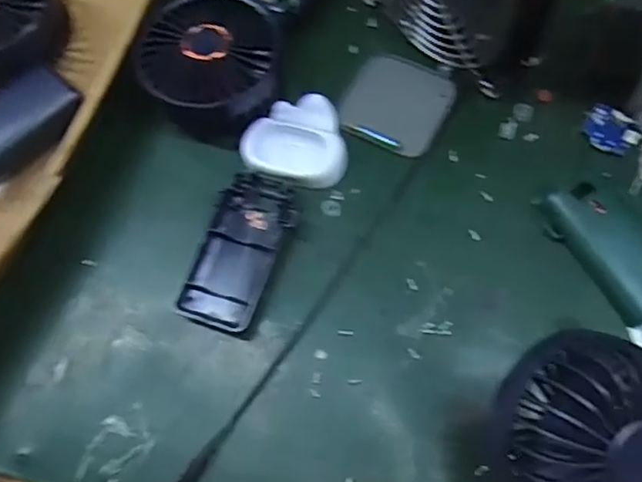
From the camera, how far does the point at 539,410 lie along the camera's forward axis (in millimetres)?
234

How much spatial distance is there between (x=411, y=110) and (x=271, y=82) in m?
0.091

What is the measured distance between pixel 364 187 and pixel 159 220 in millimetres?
133

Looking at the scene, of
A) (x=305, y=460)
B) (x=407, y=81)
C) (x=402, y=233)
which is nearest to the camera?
(x=305, y=460)

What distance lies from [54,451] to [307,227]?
18.9 cm

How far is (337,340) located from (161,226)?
0.138 metres

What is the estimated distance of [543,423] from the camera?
0.761 feet

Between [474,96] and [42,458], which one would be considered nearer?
[42,458]

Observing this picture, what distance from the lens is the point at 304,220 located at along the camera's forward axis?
1.212ft

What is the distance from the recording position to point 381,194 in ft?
1.214

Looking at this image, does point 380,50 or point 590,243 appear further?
point 380,50

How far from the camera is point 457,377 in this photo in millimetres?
325

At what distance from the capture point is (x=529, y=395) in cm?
23.6

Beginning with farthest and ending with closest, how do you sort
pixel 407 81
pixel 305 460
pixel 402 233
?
pixel 407 81 > pixel 402 233 > pixel 305 460

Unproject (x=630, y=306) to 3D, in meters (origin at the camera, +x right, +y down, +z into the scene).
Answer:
(0.170, 0.036, 0.317)

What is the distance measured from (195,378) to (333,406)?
79mm

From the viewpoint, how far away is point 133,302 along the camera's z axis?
365mm

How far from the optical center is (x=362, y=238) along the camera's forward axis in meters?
0.362

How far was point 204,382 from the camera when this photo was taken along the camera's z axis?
1.111ft

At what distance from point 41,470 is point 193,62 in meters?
0.247

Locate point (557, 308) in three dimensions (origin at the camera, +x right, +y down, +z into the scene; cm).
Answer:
(13.5, 3.8, 33.2)

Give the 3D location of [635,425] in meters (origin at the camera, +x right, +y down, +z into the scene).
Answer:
(0.121, 0.071, 0.221)

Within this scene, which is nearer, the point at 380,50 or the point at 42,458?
the point at 42,458
